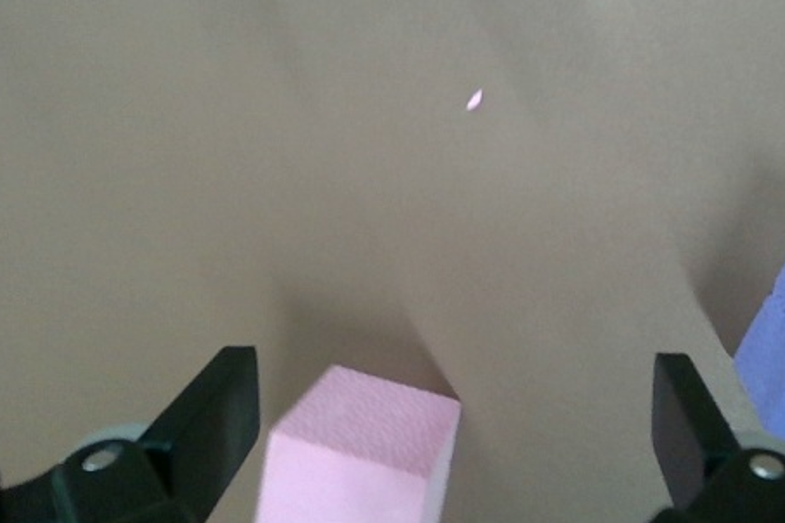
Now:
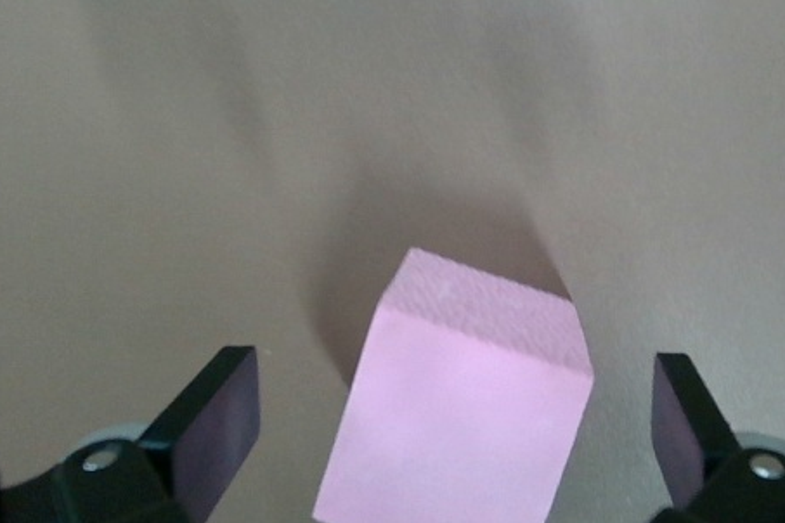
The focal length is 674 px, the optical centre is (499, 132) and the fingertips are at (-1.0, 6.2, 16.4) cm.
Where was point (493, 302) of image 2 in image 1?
[378, 412]
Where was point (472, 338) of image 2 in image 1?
[338, 453]
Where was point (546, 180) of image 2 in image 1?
[426, 299]
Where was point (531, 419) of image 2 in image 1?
[386, 511]
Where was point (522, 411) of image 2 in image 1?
[379, 505]
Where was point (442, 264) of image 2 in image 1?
[352, 377]
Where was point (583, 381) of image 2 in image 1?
[420, 481]
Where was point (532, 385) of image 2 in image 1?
[382, 485]
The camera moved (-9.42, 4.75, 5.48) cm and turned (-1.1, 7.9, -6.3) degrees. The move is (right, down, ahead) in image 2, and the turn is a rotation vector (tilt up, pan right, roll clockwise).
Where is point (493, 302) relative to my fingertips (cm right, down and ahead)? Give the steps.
Match in image 1: (378, 412)
Lens distortion: small
Without the rotation = (378, 412) rotated by (1.1, -7.9, 6.3) degrees = (250, 387)
Parallax in x = 250 − 493 = -243 px
Pixels from centre = 250 − 499 = -249 px
Depth = (focal length × move right − pixels from centre × move ahead) / parallax = (674 × (-9.42) − (-249) × 5.48) / (-243) = (-6349.08 − (-1364.52)) / (-243) = -4984.56 / (-243) = 20.5 cm
Right of the camera = (x − centre x) × depth / focal length = (493 − 499) × 20.5 / 674 = -0.2 cm
Down from the camera = (y − centre y) × depth / focal length = (302 − 132) × 20.5 / 674 = 5.2 cm
From the fingertips = (right, down, depth) − fingertips = (-0.2, 5.2, 20.5) − (-1.0, 6.2, 16.4) = (0.8, -1.0, 4.1) cm
Would closing now pinch that exact spot? no
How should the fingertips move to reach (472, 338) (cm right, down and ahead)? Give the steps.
Match in image 1: (338, 453)
Lens distortion: small
Without the rotation = (338, 453) rotated by (1.1, -7.9, 6.3) degrees = (202, 427)
Parallax in x = 202 − 472 = -270 px
Pixels from centre = 202 − 499 = -297 px
Depth = (focal length × move right − pixels from centre × move ahead) / parallax = (674 × (-9.42) − (-297) × 5.48) / (-270) = (-6349.08 − (-1627.56)) / (-270) = -4721.52 / (-270) = 17.5 cm
Right of the camera = (x − centre x) × depth / focal length = (472 − 499) × 17.5 / 674 = -0.7 cm
Down from the camera = (y − centre y) × depth / focal length = (338 − 132) × 17.5 / 674 = 5.3 cm
From the fingertips = (right, down, depth) − fingertips = (-0.7, 5.3, 17.5) − (-1.0, 6.2, 16.4) = (0.3, -0.9, 1.1) cm
Would closing now pinch that exact spot? maybe
